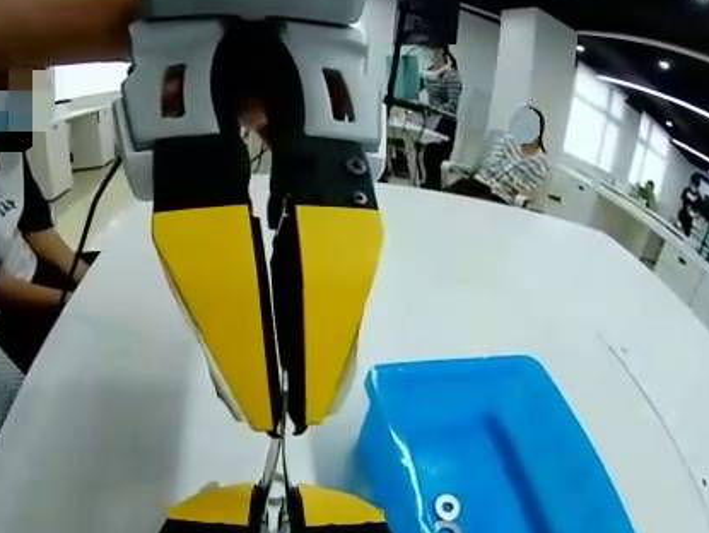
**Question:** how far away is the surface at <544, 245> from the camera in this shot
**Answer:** I'd estimate 61.4 centimeters.

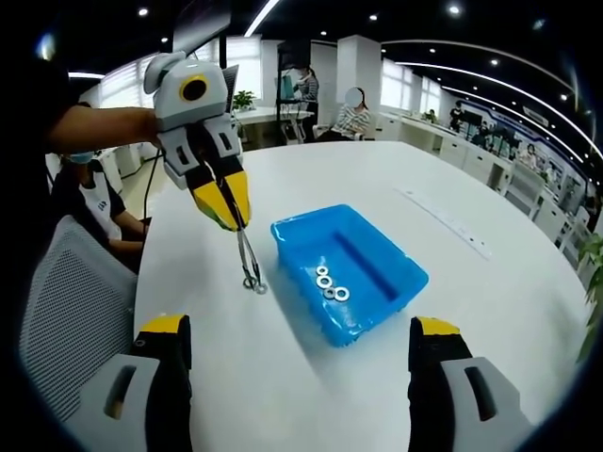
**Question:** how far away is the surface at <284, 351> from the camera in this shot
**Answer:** I'd estimate 17.3 centimeters.

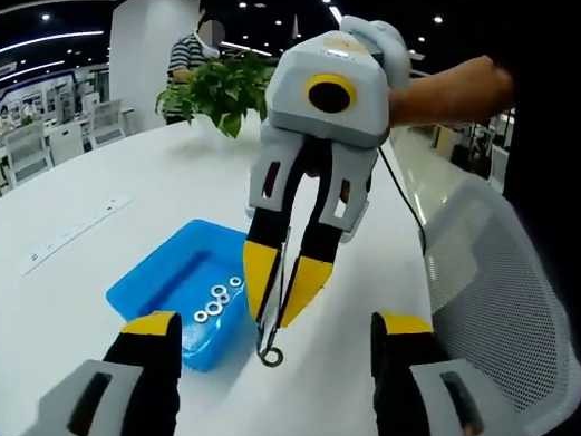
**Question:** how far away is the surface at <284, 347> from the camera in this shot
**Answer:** I'd estimate 21.7 centimeters.

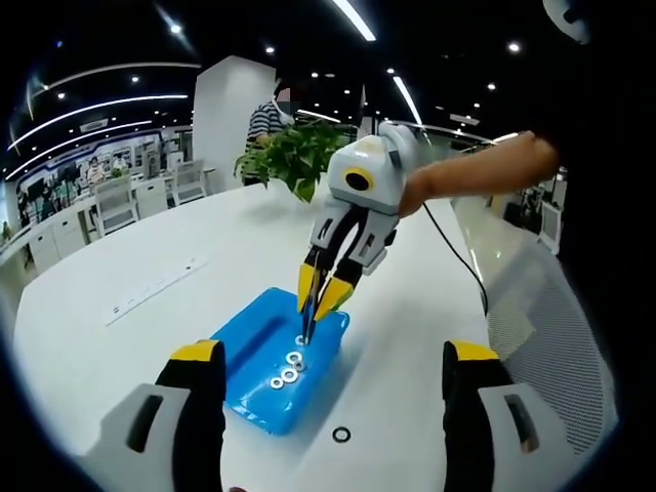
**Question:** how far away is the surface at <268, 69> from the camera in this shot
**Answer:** I'd estimate 262.1 centimeters.

